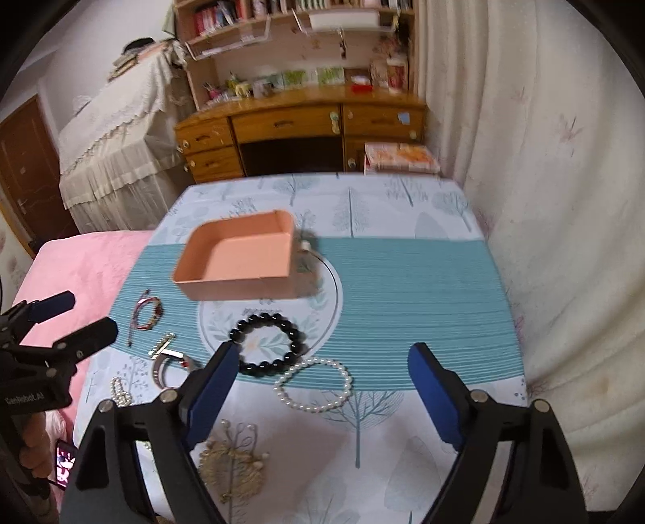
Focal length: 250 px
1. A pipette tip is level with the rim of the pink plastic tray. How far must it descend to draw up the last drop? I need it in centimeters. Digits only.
4.4
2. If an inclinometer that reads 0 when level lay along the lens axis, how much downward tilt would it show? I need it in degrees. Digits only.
49
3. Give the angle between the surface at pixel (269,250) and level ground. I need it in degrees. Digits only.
2
